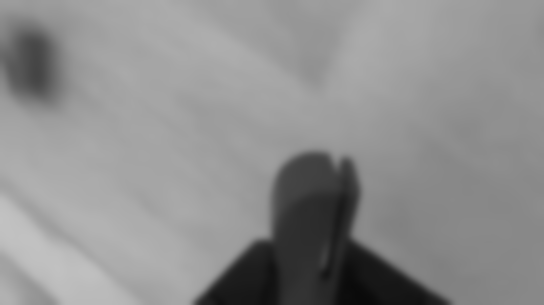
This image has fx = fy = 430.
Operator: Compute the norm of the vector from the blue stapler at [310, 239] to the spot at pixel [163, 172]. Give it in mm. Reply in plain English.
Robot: The segment joining the blue stapler at [310, 239] and the spot at pixel [163, 172] has a length of 126mm.
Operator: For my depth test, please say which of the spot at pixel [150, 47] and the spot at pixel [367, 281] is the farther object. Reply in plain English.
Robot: For the spot at pixel [150, 47] versus the spot at pixel [367, 281], the deeper object is the spot at pixel [150, 47].
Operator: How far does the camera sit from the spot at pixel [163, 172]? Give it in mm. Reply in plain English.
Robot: The camera sees the spot at pixel [163, 172] at a depth of 201mm.
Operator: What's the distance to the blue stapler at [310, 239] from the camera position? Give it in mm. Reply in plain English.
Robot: The distance from the camera to the blue stapler at [310, 239] is 91mm.
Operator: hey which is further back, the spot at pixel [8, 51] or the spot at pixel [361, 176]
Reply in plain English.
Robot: Of the spot at pixel [8, 51] and the spot at pixel [361, 176], the one sitting further away is the spot at pixel [8, 51].
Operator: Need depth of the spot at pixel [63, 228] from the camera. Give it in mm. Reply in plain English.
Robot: From where the picture was taken, the spot at pixel [63, 228] is about 236mm away.
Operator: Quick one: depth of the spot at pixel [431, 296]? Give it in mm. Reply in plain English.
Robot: The spot at pixel [431, 296] sits 72mm from the camera.
